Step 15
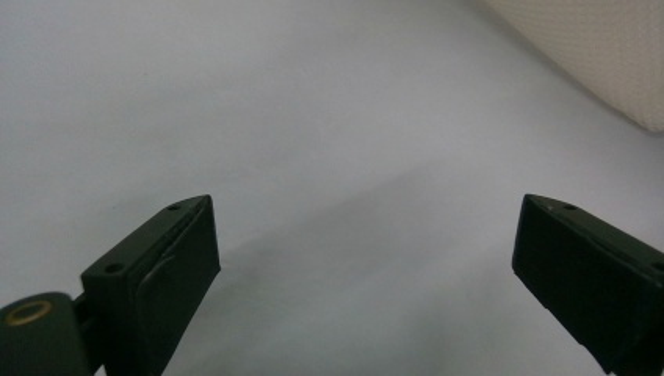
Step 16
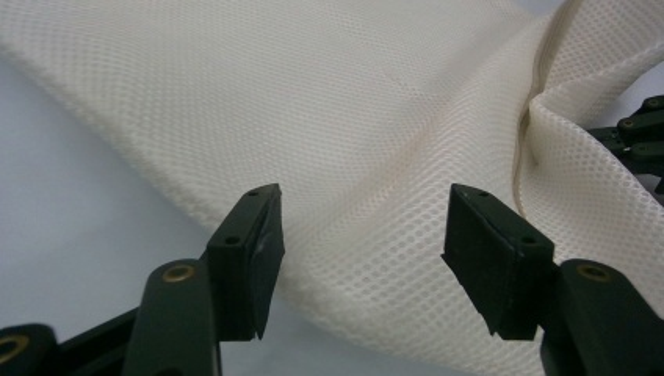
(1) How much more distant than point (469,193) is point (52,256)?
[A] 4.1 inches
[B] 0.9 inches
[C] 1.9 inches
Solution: C
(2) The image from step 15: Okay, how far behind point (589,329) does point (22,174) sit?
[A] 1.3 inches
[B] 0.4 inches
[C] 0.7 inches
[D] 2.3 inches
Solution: D
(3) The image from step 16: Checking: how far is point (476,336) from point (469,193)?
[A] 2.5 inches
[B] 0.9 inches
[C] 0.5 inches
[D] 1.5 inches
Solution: A
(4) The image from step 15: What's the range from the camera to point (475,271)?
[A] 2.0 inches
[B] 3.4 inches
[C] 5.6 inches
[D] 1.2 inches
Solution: C
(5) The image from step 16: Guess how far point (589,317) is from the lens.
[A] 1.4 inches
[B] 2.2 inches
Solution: B
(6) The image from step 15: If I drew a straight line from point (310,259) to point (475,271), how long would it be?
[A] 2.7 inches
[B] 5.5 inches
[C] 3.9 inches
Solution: A
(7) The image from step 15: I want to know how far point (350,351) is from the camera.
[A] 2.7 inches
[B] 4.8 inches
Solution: B
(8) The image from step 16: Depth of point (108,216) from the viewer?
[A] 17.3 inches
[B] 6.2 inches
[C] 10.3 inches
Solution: B
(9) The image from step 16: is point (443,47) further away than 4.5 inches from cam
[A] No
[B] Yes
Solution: B
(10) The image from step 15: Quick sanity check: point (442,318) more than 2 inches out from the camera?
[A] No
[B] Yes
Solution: B
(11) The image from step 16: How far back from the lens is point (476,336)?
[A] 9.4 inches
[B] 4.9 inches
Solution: B
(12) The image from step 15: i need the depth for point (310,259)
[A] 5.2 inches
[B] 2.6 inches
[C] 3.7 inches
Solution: A
